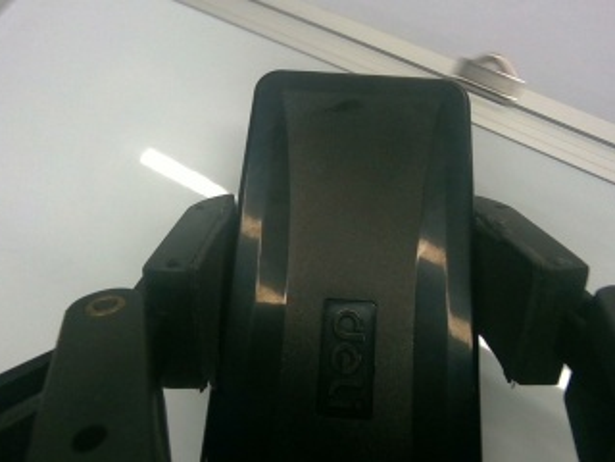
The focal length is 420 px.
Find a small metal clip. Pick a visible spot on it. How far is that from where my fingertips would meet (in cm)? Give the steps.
Where the fingertips would meet: at (349, 255), depth ≈ 11.2 cm
Small metal clip: at (489, 76), depth ≈ 12.4 cm
Ahead = object depth - fingertip depth = 12.4 - 11.2 = 1.2 cm
Right of the fingertips ≈ 4.3 cm
Down from the fingertips ≈ -5.2 cm
Total distance = √(ahead² + right² + down²) = √(1.2² + 4.3² + (-5.2)²) = 6.9 cm
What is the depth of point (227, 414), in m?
0.071
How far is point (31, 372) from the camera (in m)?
0.063
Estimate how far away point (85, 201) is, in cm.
12.3
